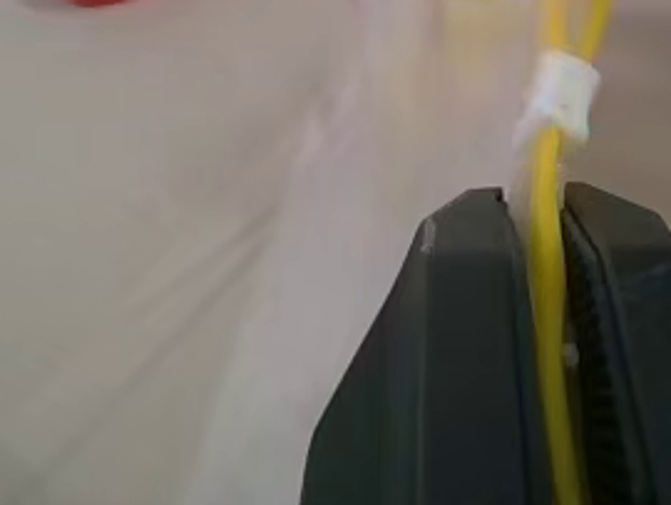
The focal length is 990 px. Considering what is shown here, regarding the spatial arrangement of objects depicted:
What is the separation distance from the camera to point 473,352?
0.07m

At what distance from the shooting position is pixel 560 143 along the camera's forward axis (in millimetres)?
89

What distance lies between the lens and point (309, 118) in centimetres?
30.2

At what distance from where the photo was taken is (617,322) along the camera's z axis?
0.07 m

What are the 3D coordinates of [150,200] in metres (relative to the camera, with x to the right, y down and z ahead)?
(-0.057, -0.017, 0.314)

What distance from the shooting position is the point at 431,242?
78 mm

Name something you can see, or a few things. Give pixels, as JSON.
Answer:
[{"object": "clear plastic bag", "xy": [383, 53]}]

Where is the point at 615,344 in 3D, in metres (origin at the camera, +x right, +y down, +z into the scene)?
(0.019, 0.006, 0.068)

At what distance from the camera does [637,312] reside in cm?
6.9

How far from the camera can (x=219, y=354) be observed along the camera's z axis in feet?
0.83

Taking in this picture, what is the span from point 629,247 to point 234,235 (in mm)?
215

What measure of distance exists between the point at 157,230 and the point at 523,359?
0.798ft

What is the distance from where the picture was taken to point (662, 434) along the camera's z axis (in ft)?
0.20
